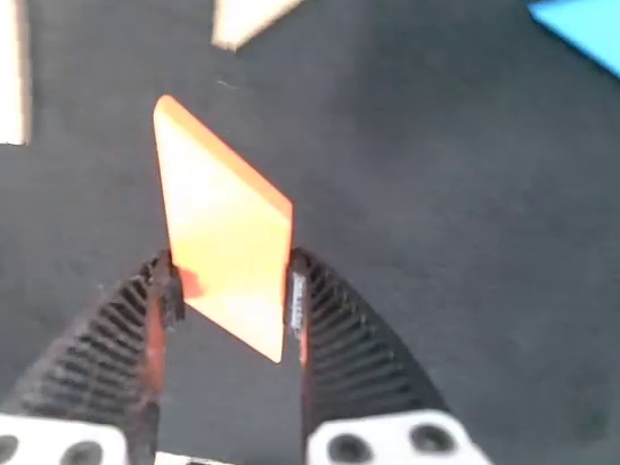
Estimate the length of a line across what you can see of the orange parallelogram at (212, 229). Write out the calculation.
True size: about 3.0 cm
Opposite edges: (169, 235), (291, 219)
Size in pixels = sqrt((291 - 169)^2 + (235 - 219)^2) = 123 px
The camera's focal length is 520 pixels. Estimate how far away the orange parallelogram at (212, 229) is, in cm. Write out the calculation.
Distance from the camera = focal length * true size / size in pixels = 520 * 3.0 / 123 = 12.7 cm
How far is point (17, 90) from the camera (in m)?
0.178
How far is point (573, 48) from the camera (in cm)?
16.8
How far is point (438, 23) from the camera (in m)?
0.164
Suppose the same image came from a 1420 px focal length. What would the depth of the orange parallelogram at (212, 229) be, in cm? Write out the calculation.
Distance from the camera = focal length * true size / size in pixels = 1420 * 3.0 / 123 = 34.6 cm
